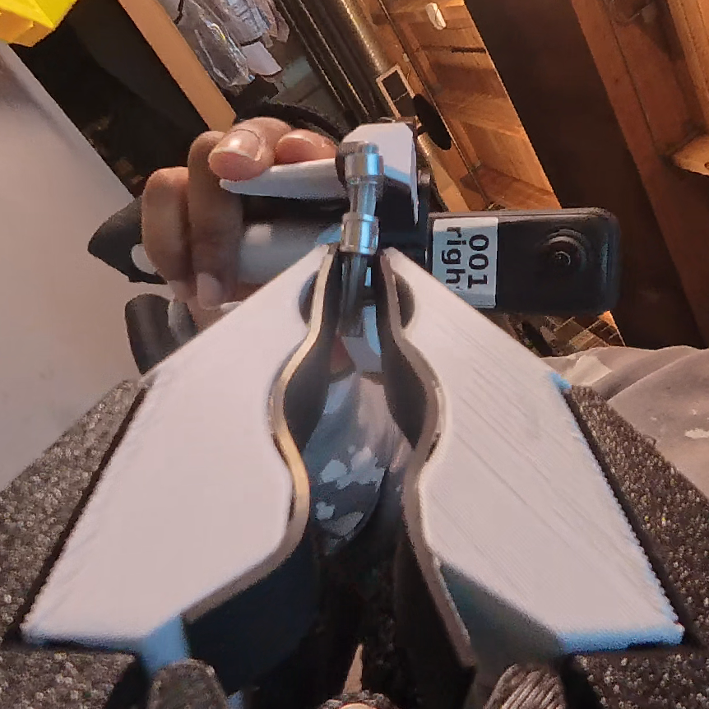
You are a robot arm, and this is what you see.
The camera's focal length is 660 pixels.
> Compared to the small grey building-toy assembly at (361,198), how much farther from the lens is the spot at (487,306)?
152 millimetres
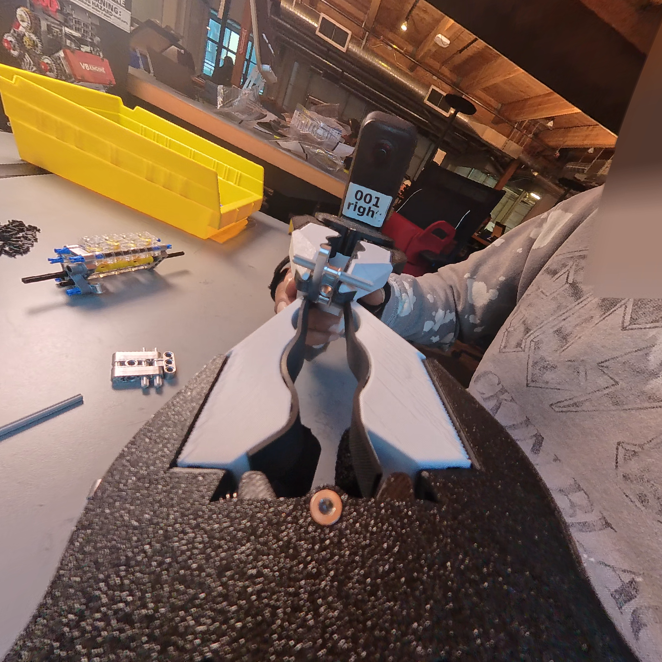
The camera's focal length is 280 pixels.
> Compared to the grey rod at (39,415), how much farther from the lens is the grey block build at (143,365)?
49 millimetres
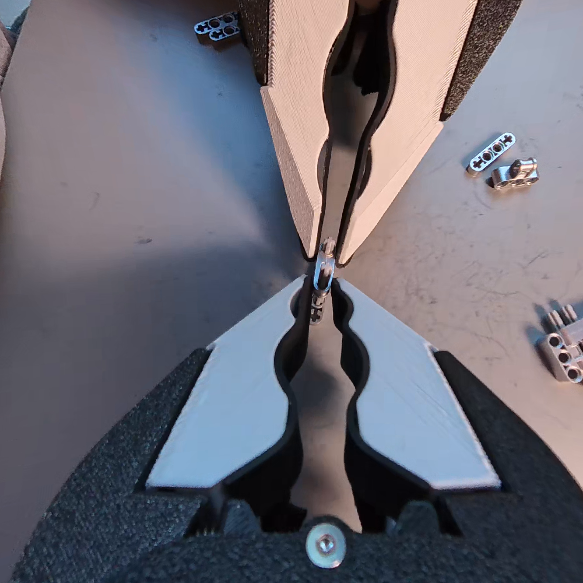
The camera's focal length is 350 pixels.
> Compared to the small grey pin at (328,247), how much farther from the lens is the spot at (102,307)?
25 millimetres
